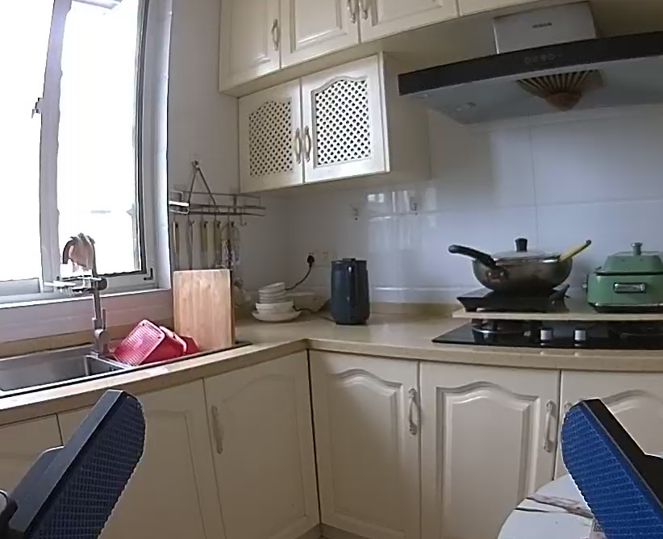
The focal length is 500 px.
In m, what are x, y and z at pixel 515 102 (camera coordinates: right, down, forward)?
(0.642, -0.580, 1.678)

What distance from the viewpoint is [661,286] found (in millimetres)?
1261

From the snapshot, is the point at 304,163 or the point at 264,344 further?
the point at 304,163

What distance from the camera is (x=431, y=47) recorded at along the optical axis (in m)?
1.80

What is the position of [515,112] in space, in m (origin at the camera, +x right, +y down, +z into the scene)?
(0.690, -0.588, 1.812)

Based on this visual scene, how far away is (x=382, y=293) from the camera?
2.32 metres

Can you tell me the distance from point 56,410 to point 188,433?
1.379ft

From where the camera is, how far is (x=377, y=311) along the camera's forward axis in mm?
2190

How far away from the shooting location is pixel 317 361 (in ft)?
5.93

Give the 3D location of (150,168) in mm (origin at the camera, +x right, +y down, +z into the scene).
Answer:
(-778, -428, 2114)

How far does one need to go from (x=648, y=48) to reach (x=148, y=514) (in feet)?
6.17

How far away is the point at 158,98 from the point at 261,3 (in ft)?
2.10

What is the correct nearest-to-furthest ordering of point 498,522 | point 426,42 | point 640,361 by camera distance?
point 640,361
point 498,522
point 426,42

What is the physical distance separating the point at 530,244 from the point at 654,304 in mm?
679

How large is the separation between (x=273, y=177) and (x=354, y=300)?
0.68 meters

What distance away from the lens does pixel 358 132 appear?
78.33 inches

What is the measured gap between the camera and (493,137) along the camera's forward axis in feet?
6.47

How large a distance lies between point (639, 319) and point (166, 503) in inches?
55.97

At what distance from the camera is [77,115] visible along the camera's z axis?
190.3cm

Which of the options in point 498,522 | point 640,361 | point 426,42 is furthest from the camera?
point 426,42

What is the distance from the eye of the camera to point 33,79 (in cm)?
175.0

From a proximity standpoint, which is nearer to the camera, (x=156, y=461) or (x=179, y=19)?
(x=156, y=461)

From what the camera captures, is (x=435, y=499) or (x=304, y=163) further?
(x=304, y=163)
